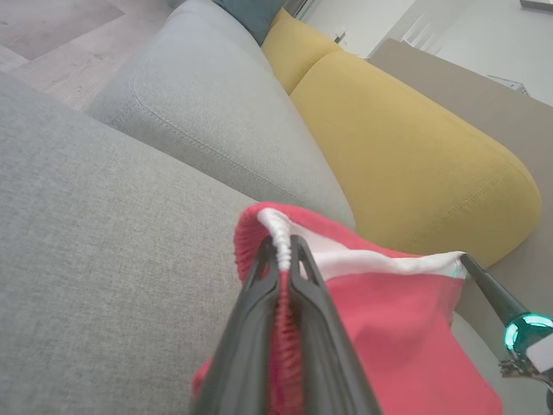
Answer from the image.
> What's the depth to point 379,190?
I'd say 71.3 centimetres.
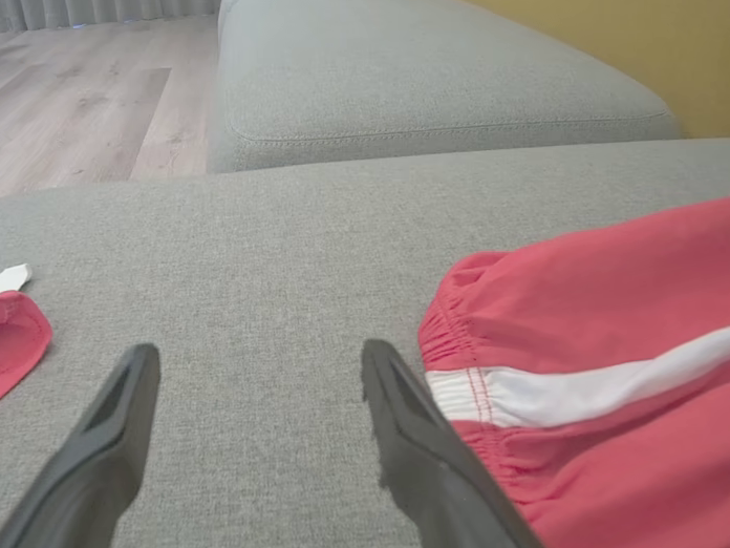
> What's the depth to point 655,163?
I'd say 41.5 centimetres.
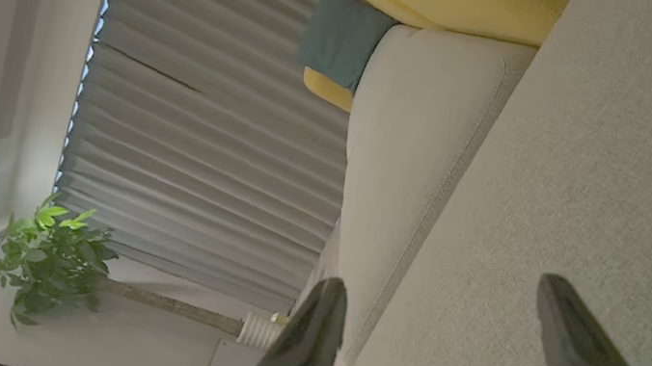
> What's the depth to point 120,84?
I'd say 399.7 centimetres.
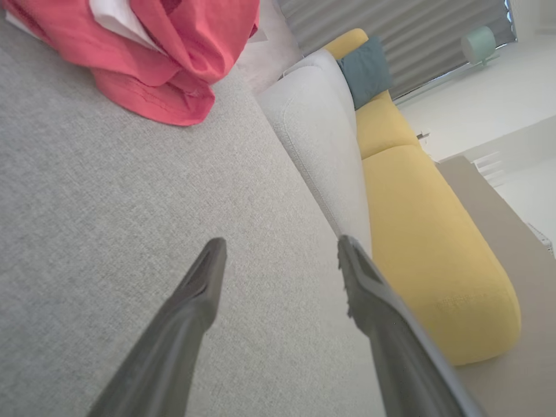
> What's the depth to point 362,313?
I'd say 7.8 centimetres.
